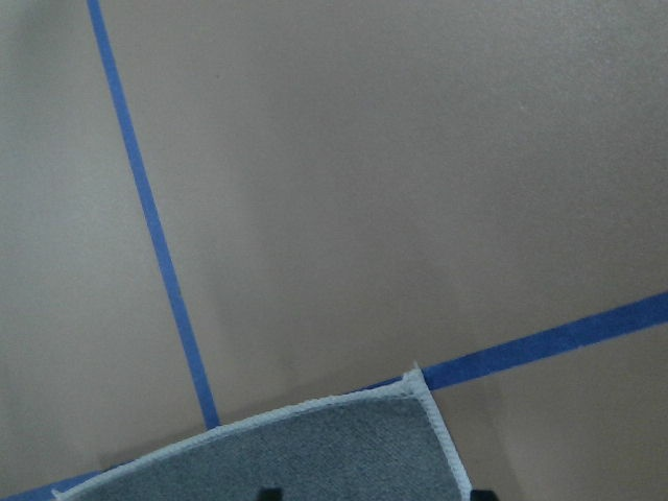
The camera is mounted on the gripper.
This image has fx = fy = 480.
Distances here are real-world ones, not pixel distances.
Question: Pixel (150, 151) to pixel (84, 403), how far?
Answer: Approx. 16.7cm.

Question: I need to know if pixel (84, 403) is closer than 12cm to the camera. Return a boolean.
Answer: False

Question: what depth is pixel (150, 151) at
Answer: Approx. 29.3cm.

